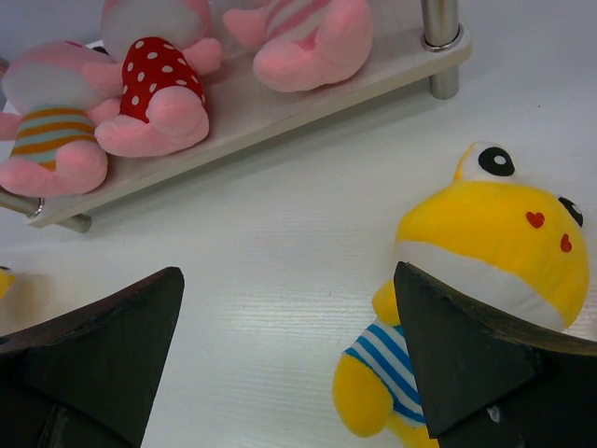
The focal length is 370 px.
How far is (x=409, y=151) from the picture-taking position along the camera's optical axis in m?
0.334

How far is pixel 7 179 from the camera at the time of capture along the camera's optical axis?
12.80 inches

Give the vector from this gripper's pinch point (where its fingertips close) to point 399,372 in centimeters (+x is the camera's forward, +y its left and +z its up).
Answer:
(6.5, -6.3, -6.6)

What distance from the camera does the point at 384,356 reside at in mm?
218

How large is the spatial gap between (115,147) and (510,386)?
323 millimetres

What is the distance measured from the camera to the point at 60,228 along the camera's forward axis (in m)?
0.494

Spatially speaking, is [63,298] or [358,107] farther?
[63,298]

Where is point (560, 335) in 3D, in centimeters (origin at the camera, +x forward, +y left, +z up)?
(8.0, -5.7, -2.4)

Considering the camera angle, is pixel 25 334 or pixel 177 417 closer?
pixel 25 334

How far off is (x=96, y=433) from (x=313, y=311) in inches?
9.57

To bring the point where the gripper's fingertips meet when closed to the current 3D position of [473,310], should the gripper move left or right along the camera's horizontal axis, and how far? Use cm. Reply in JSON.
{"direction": "right", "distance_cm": 5.0}

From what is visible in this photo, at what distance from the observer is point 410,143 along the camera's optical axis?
0.336 m

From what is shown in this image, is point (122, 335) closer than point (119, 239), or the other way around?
point (122, 335)

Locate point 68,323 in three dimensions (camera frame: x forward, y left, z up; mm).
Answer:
(88, 56, -23)

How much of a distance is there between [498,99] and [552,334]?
0.980ft

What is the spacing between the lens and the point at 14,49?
65.5cm

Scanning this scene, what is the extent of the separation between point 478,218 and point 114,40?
1.111 feet

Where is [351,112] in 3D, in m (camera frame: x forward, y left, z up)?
(0.372, -0.051, 0.115)

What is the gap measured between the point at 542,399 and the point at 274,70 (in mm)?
254

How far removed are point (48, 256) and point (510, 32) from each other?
589 millimetres

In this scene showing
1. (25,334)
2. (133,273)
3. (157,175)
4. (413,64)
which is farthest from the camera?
(133,273)

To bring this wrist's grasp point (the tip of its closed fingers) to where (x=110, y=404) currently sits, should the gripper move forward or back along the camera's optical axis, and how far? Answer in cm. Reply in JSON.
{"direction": "back", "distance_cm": 5.6}

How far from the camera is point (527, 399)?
2.47 inches

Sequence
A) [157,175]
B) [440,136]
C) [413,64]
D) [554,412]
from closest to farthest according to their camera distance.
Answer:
[554,412] → [413,64] → [440,136] → [157,175]

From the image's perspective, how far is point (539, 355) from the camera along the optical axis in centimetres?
6.1

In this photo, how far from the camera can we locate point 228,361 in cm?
33.7

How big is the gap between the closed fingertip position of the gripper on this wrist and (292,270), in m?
0.194
